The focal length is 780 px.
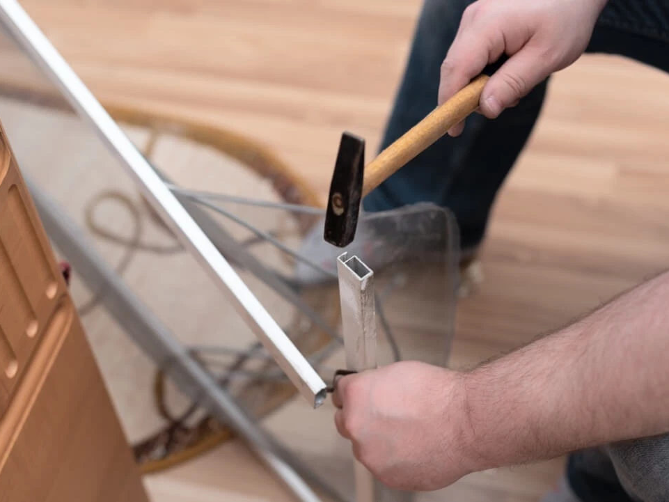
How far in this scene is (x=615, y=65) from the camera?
139cm

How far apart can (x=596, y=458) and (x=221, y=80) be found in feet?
3.15

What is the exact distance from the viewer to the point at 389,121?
976 millimetres

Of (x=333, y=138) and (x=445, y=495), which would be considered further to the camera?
(x=333, y=138)

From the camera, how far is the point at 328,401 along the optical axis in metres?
0.88

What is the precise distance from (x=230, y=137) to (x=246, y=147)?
36mm

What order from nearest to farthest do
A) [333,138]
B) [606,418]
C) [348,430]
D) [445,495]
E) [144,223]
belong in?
1. [606,418]
2. [348,430]
3. [445,495]
4. [144,223]
5. [333,138]

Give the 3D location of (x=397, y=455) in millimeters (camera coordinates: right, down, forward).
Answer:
(45, 144, 552)

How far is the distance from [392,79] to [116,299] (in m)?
0.68

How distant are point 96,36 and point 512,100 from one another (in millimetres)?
1156

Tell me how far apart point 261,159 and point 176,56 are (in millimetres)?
344

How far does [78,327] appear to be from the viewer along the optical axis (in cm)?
61

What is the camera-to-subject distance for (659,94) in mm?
1339

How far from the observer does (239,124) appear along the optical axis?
1.33 meters

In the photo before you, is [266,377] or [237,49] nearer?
[266,377]

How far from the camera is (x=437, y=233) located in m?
0.66

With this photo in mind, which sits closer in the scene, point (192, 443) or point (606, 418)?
point (606, 418)

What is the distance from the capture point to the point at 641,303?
0.48m

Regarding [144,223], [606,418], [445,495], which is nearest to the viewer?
[606,418]

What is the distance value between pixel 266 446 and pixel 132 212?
0.36m

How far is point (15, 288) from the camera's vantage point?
0.52m

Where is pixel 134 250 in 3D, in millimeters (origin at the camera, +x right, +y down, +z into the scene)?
(-273, -1, 1068)

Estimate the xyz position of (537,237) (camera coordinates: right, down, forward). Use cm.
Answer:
(30, -2, 116)
